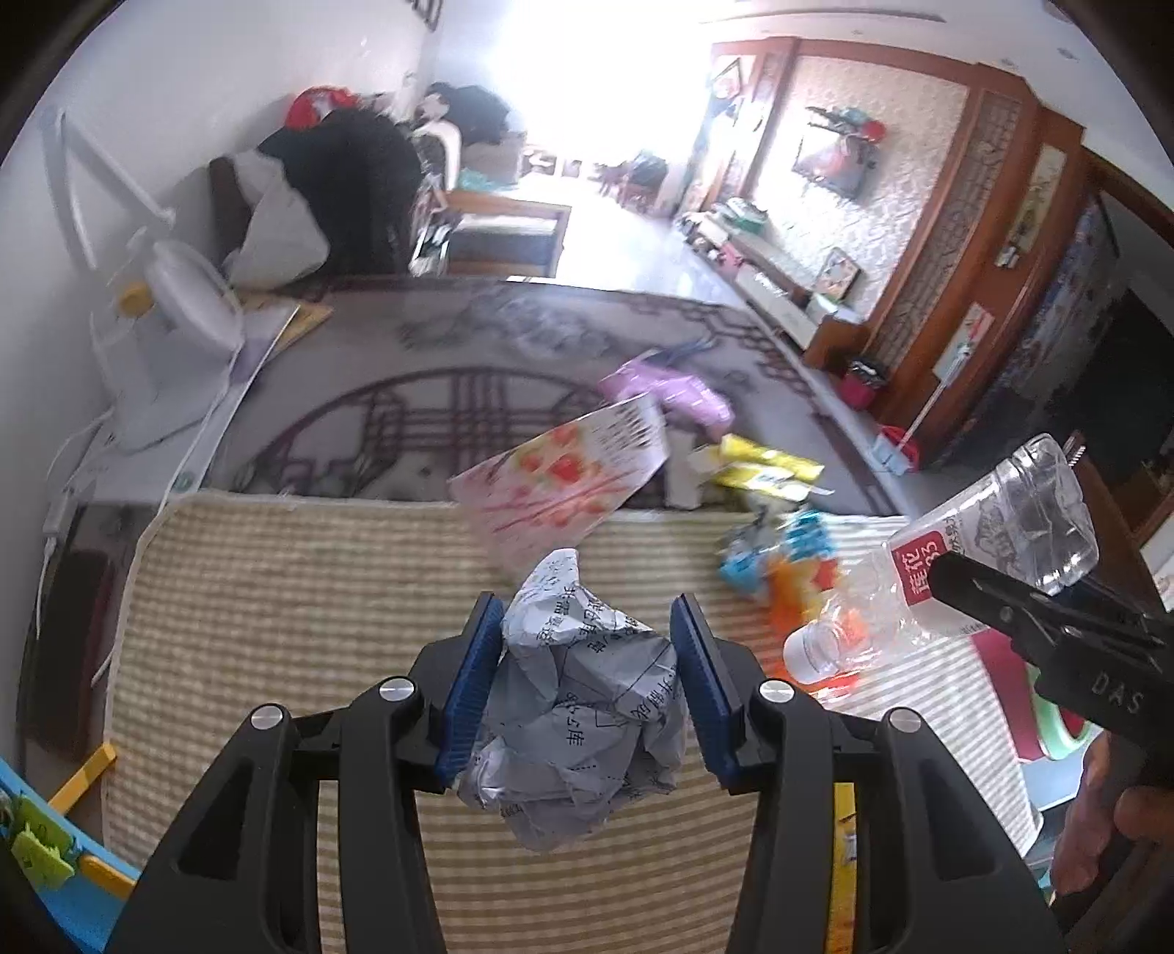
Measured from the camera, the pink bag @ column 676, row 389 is 39.7 cm away.
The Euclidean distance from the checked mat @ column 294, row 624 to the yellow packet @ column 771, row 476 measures 36.9 cm.
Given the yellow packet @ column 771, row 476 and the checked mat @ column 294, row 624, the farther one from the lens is the yellow packet.
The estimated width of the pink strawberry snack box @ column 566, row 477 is 7.1 cm.
